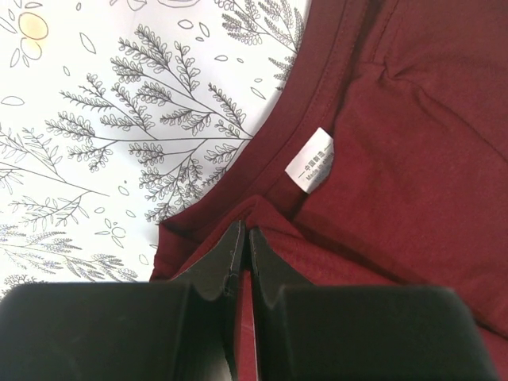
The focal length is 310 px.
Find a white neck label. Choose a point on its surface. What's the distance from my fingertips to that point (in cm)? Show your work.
Where the fingertips would meet: at (244, 231), depth ≈ 14.9 cm
White neck label: at (307, 170), depth ≈ 17.3 cm
Forward = object depth - fingertip depth = 17.3 - 14.9 = 2.4 cm
Right of the fingertips ≈ 3.5 cm
Down from the fingertips ≈ -3.1 cm
Distance = sqrt(forward^2 + right^2 + down^2) = sqrt(2.4^2 + 3.5^2 + (-3.1)^2) = 5.3 cm
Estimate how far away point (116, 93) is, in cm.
15.4
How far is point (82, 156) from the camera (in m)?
0.17
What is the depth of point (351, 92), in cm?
15.5
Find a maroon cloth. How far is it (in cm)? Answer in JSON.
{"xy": [402, 79], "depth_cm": 15.5}
